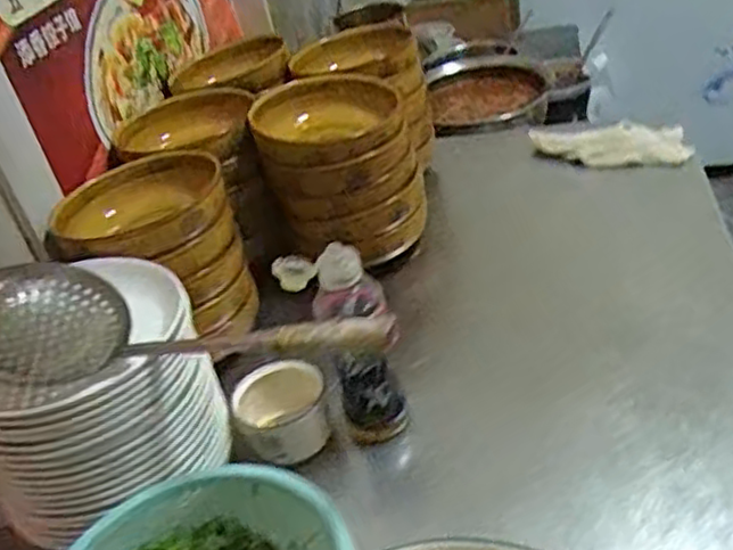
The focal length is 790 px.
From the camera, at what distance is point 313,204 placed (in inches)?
40.30

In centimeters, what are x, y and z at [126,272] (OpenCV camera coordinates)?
(-24.7, -0.3, 81.9)

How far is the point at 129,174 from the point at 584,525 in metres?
0.678

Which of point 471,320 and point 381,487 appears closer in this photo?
point 381,487

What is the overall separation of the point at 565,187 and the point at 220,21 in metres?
0.690

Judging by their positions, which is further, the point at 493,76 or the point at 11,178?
the point at 493,76

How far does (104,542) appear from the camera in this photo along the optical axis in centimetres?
69.5

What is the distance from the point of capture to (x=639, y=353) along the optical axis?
0.867 metres

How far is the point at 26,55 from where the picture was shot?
3.120 feet

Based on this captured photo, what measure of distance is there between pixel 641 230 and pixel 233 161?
0.618m

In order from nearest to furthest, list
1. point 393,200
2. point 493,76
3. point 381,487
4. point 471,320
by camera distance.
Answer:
point 381,487 < point 393,200 < point 471,320 < point 493,76

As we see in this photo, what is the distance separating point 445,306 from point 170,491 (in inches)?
21.77

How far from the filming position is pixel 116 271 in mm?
826

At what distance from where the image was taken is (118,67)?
1.146 m

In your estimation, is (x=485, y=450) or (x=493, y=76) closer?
(x=485, y=450)

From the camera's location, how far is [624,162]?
1.179 metres

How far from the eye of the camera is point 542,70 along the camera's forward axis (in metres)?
1.534

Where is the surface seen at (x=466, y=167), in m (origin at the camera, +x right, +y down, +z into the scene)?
(0.173, -0.185, 1.353)

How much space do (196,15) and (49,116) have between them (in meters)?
0.365

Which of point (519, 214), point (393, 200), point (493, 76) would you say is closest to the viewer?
point (393, 200)

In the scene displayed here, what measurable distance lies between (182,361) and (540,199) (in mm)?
753

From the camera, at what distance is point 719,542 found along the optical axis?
0.665 metres

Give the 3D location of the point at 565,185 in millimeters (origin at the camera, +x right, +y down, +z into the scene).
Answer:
(321, -145, 1256)
